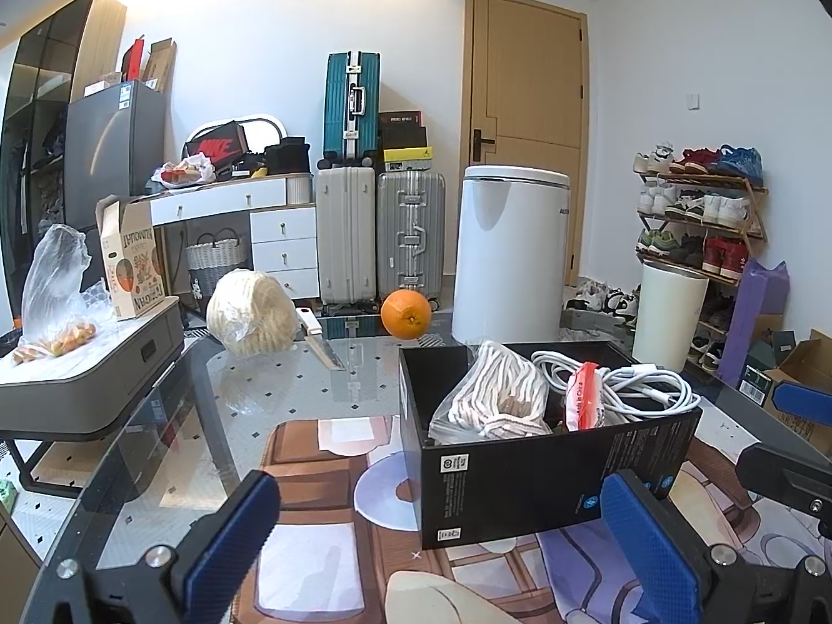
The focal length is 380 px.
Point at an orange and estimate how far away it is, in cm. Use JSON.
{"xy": [404, 316], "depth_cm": 45.8}
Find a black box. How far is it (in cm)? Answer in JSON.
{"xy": [524, 482], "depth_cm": 18.6}
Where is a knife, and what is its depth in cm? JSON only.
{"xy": [319, 337], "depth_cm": 48.2}
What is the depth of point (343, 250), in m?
1.831
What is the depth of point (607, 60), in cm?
183.0
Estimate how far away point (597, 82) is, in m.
1.996
